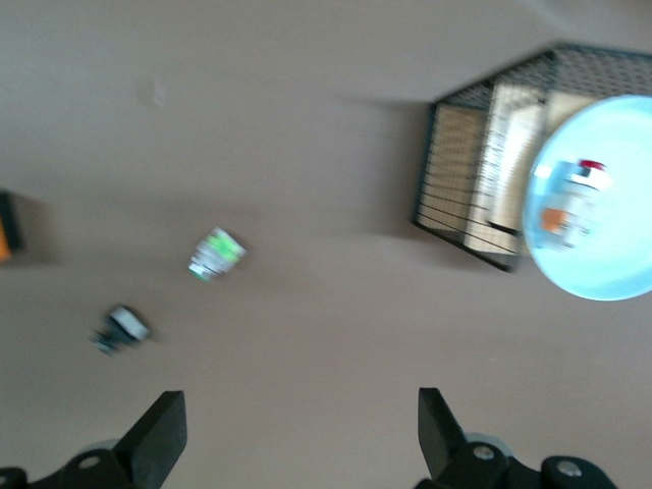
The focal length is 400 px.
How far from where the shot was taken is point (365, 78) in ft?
1.582

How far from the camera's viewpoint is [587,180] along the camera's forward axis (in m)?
0.336

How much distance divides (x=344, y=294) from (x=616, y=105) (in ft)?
1.168

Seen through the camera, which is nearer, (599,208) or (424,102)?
(599,208)

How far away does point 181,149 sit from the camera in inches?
18.95

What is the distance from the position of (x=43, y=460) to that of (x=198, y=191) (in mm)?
450

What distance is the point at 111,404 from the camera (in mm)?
546

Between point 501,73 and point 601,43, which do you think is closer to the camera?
point 501,73

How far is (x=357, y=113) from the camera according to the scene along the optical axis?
490 millimetres

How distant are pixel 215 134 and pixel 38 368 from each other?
1.294 feet

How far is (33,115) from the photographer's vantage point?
460 mm

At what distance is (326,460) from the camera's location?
594mm

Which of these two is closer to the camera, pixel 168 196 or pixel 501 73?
pixel 501 73

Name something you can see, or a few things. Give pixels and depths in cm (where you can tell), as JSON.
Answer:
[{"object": "plate", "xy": [600, 255], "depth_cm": 38.3}, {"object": "wire-ended tray", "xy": [457, 194]}]

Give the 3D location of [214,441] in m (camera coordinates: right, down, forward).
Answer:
(-0.167, 0.281, 0.571)

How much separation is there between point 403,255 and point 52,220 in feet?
1.474

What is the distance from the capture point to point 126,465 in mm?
110

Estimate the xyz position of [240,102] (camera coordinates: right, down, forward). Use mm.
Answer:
(-107, -177, 476)
